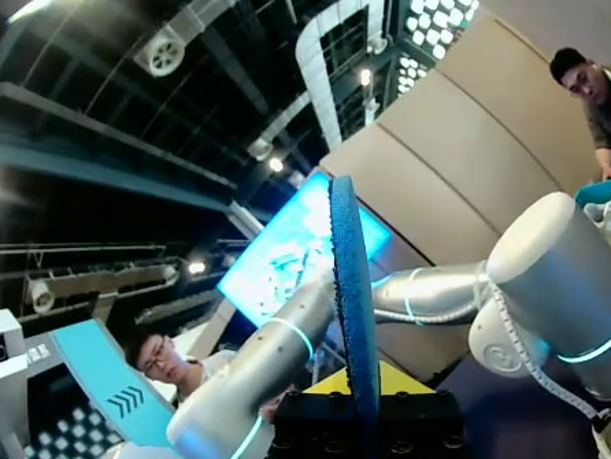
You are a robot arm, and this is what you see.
Query: Estimate the true distance between the spot at pixel x=545, y=113 and the spot at pixel x=580, y=417. Reply in plain English.
Result: Close to 2.60 m.
Query: Judging from the image, how far is the spot at pixel x=332, y=11 from the spot at pixel x=214, y=196? Reply in plain English.
Result: Approximately 4.67 m.
Query: Which sits closer to the camera, the spot at pixel x=214, y=196 or the spot at pixel x=287, y=208, in this frame? Reply in plain English.
Result: The spot at pixel x=287, y=208, I think.
Query: is the spot at pixel x=281, y=99 more distant from the lens than the spot at pixel x=332, y=11
Result: Yep.
Query: Roughly how far is the spot at pixel x=302, y=276 from the spot at pixel x=287, y=208 in the actual scene? Reply in plain English.
Result: The distance is about 0.44 m.
Query: Nearer to camera: the spot at pixel x=302, y=276, or the spot at pixel x=580, y=417? Reply in plain English.
Result: Should be the spot at pixel x=580, y=417.
Query: Checking: how far is the spot at pixel x=545, y=113 from my camera right now? Reply in plain English.
Result: It's 1.74 m away.
